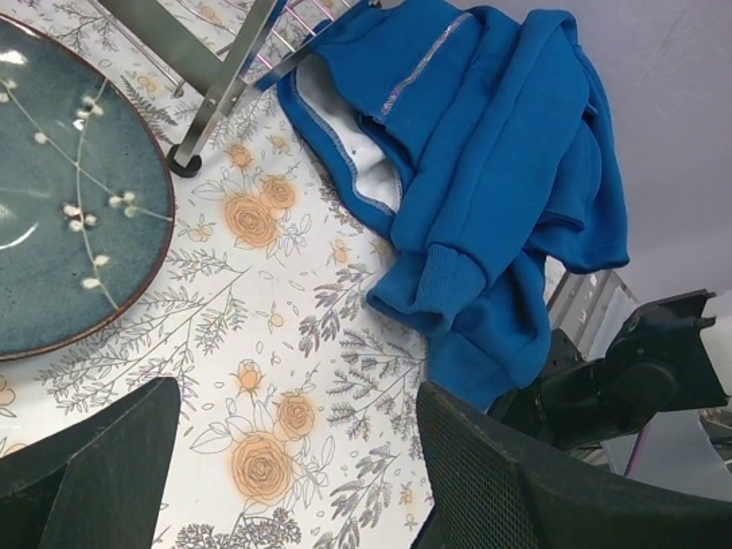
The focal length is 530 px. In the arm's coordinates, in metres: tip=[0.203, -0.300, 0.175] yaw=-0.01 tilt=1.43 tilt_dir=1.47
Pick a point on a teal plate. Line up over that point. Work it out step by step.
Teal plate: at (27, 198)
Going straight down, the gripper lands at: (130, 494)
Error right in the image ≈ -0.084 m
Error up in the image ≈ 0.142 m
Image right, in the arm's axes = (cos(yaw), sin(yaw)) = (cos(-0.01), sin(-0.01)) = (1.000, -0.010)
Image up, in the arm's axes = (-sin(yaw), cos(yaw)) = (0.010, 1.000)
Move = error right * image right + error up * image up = -0.084 * (1.000, -0.010) + 0.142 * (0.010, 1.000) = (-0.083, 0.143) m
Goal = tip + move = (0.203, -0.300) + (-0.083, 0.143) = (0.120, -0.157) m
Distance to move = sqrt((-0.083)^2 + 0.143^2) = 0.165 m
Lined up before the move (within 0.02 m)? 0.165 >= 0.02, so no
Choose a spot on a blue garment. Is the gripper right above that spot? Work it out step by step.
Blue garment: at (485, 106)
Going straight down, the gripper lands at: (130, 494)
Error right in the image ≈ 0.228 m
Error up in the image ≈ 0.342 m
Image right, in the arm's axes = (cos(yaw), sin(yaw)) = (cos(-0.01), sin(-0.01)) = (1.000, -0.010)
Image up, in the arm's axes = (-sin(yaw), cos(yaw)) = (0.010, 1.000)
Move = error right * image right + error up * image up = 0.228 * (1.000, -0.010) + 0.342 * (0.010, 1.000) = (0.231, 0.340) m
Goal = tip + move = (0.203, -0.300) + (0.231, 0.340) = (0.434, 0.040) m
Distance to move = sqrt(0.231^2 + 0.340^2) = 0.411 m
Lined up (within 0.02 m)? 0.411 >= 0.02, so no
